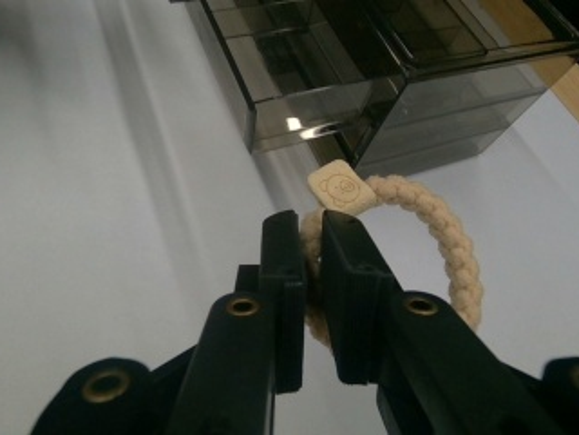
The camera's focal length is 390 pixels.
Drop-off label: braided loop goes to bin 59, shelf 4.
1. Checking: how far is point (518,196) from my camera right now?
12.0 in.
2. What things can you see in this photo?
Black gripper, braided loop with a tag, clear dark organizer, white surface
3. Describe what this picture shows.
A black robot gripper is at a beige braided loop with a bear-face tag, above a white surface beside a clear, dark-tinted organizer.
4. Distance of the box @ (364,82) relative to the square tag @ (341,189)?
4.2 in.
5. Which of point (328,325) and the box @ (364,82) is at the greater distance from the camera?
The box @ (364,82).
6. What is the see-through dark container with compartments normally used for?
Storing and organizing small items
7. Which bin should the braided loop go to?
The braided loop should go to bin 59.
